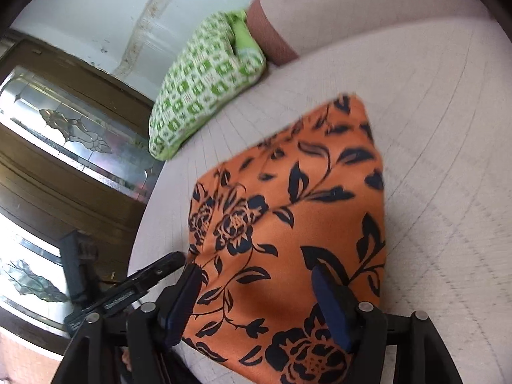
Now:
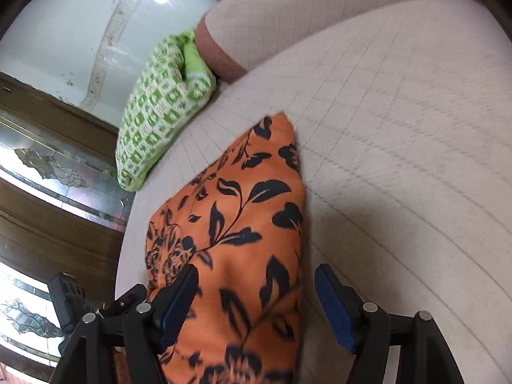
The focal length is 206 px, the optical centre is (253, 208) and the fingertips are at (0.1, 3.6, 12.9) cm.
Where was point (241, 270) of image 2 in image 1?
[332, 226]
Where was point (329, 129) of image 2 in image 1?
[395, 117]
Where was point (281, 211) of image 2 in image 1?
[370, 175]
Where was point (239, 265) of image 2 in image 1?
[330, 221]
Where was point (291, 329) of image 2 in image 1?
[379, 285]
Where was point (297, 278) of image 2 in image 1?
[384, 239]
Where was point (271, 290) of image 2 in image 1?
[367, 244]
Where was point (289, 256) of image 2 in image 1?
[379, 216]
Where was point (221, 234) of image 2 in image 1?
[306, 191]
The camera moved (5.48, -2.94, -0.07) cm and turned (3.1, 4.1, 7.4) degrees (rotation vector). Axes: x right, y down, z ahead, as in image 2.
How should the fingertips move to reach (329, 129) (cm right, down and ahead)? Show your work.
In image 1: (395, 117)
Lens distortion: too large to triangulate
Estimated depth ≈ 19.1 cm
Right of the camera ≈ 7.8 cm
Down from the camera ≈ -8.1 cm
From the fingertips = (right, down, depth) − fingertips = (7.8, -8.1, 19.1) − (0.1, 3.6, 12.9) = (7.7, -11.7, 6.2) cm
Between the fingers? no
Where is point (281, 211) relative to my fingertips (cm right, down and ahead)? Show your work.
In image 1: (370, 175)
Lens distortion: too large to triangulate
Estimated depth ≈ 14.1 cm
Right of the camera = (x − centre x) × depth ÷ focal length = (281 − 253) × 14.1 ÷ 206 = 1.9 cm
Down from the camera = (y − centre y) × depth ÷ focal length = (211 − 208) × 14.1 ÷ 206 = 0.2 cm
From the fingertips = (right, down, depth) − fingertips = (1.9, 0.2, 14.1) − (0.1, 3.6, 12.9) = (1.8, -3.4, 1.2) cm
Between the fingers? no
